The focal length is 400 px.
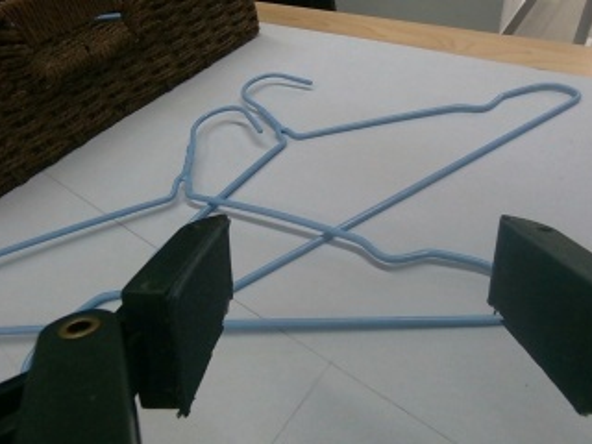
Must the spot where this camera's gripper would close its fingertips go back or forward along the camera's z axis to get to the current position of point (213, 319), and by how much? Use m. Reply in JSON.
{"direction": "back", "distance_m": 0.025}

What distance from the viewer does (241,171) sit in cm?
29.6

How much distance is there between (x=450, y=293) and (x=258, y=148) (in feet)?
0.593

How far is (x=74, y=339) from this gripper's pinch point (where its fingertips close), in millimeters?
70

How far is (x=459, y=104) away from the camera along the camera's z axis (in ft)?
0.995

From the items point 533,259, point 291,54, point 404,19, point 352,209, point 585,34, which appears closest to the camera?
point 533,259

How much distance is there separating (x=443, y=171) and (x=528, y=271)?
0.184 meters

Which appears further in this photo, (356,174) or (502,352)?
(356,174)

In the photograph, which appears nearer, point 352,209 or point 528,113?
point 352,209

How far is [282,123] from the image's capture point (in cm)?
32.9

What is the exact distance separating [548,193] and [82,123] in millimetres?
358

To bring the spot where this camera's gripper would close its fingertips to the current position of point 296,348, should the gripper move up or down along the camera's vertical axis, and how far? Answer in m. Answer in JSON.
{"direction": "down", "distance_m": 0.055}

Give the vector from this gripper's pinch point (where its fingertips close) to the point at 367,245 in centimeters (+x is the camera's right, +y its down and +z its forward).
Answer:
(2.3, 0.6, 10.9)

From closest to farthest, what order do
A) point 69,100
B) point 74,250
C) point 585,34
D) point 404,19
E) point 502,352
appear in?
point 502,352 < point 74,250 < point 69,100 < point 585,34 < point 404,19

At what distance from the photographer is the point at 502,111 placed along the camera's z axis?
0.288 m

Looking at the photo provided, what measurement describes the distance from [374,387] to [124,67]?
337mm

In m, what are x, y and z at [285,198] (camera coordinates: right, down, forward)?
(-0.006, -0.015, 0.267)

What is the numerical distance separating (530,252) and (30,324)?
0.838ft

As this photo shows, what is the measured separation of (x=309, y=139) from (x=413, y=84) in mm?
108

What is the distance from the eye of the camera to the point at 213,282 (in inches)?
3.44

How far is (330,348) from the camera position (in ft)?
0.626

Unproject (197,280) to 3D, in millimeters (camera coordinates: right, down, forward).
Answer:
(-19, 11, 79)

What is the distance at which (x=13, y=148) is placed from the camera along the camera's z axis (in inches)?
12.64

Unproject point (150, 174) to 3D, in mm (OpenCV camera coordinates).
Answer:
(-109, -36, 312)

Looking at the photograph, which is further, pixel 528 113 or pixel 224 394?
pixel 528 113

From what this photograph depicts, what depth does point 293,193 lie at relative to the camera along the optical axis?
269 millimetres

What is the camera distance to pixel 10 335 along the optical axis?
0.764 feet
